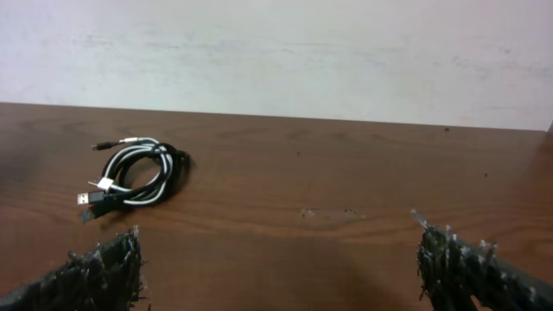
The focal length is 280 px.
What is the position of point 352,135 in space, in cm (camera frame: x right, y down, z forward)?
(15.3, -3.7, 55.1)

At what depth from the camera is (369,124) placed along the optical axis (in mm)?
600

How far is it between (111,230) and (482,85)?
68.9 centimetres

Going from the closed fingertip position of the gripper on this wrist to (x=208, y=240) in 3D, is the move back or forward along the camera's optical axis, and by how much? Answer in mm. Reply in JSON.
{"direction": "forward", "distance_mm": 215}

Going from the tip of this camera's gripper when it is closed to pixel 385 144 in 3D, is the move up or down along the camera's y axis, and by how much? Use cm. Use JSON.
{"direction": "up", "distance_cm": 5.3}

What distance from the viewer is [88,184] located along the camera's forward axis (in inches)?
15.22

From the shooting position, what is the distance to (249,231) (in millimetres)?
325

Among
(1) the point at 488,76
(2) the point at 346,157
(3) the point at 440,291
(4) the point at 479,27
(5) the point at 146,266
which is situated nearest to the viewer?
(3) the point at 440,291

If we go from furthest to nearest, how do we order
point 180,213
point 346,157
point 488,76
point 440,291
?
point 488,76 > point 346,157 > point 180,213 > point 440,291

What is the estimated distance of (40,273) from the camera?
266 millimetres

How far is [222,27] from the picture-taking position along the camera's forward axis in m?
0.53

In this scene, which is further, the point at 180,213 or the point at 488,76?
the point at 488,76

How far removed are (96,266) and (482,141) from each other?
67.0cm

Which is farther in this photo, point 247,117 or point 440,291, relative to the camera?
point 247,117

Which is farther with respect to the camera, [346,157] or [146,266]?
[346,157]

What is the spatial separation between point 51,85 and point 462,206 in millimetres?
809

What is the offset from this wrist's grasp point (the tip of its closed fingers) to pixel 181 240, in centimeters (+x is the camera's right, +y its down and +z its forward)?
(-10.1, 6.0, 21.4)

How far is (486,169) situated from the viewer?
1.515 ft

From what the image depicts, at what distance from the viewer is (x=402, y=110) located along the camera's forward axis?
1.944ft

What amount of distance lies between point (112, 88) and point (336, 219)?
0.55 m

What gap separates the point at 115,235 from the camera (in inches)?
12.22

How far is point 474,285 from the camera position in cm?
6.7

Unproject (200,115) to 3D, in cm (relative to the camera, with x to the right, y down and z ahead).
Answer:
(-15.9, -8.4, 60.5)

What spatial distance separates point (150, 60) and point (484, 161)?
2.157 ft

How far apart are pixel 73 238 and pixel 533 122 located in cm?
83.6

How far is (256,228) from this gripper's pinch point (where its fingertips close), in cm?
24.2

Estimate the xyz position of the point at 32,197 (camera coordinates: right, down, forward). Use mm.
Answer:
(-313, 56, 359)
